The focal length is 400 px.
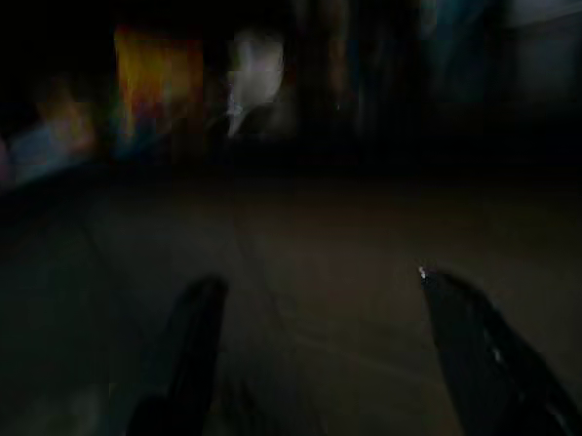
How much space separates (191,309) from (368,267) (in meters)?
0.301

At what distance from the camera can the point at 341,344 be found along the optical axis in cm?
47.7

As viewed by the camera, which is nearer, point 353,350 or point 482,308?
point 482,308

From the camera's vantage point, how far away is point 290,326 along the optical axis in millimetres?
540

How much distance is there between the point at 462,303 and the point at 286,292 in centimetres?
42.0

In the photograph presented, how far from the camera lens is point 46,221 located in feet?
2.863

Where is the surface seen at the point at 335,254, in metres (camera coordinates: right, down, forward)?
(0.046, 0.036, 0.390)

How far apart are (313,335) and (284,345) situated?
0.303ft

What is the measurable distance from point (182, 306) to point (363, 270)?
1.007 feet

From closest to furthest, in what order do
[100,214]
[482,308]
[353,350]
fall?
[482,308] → [353,350] → [100,214]

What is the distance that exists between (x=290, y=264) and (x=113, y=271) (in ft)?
2.192

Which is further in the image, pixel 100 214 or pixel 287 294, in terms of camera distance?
pixel 100 214

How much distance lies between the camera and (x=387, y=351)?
422 millimetres

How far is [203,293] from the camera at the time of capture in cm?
9.3

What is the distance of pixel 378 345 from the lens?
16.78 inches

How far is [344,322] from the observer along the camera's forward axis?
0.446 meters

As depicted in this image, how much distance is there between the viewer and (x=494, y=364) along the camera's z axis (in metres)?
0.074

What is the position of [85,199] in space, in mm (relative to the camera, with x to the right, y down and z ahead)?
(-454, -40, 870)

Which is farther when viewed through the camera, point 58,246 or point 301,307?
point 58,246

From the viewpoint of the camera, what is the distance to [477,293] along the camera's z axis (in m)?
0.091

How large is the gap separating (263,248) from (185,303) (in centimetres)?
38.7

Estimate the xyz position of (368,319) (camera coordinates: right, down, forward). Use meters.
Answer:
(0.082, 0.108, 0.412)

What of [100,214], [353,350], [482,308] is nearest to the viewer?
[482,308]
